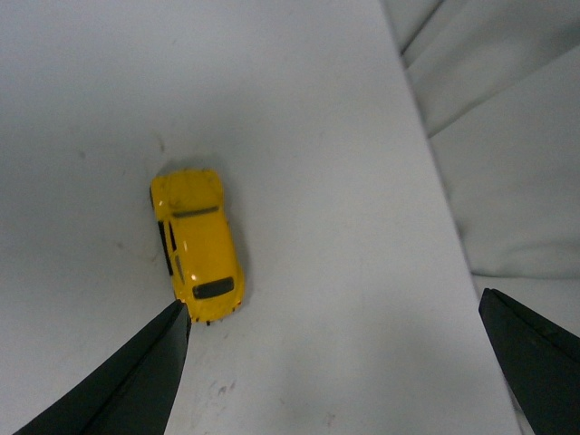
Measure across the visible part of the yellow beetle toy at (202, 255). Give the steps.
Real span ≈ 10.0 cm
Opposite edges: (181, 171), (218, 319)
Span in pixels = √((218 - 181)² + (319 - 171)²) = 153 px
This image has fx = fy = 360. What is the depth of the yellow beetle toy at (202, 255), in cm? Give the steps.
Distance = focal length · real span / span in pixels = 360 · 10.0 / 153 = 23.5 cm
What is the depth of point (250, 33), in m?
0.332
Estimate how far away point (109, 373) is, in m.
0.072
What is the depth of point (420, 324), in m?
0.317
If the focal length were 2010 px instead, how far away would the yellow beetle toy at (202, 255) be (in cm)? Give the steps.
Distance = focal length · real span / span in pixels = 2010 · 10.0 / 153 = 131.4 cm
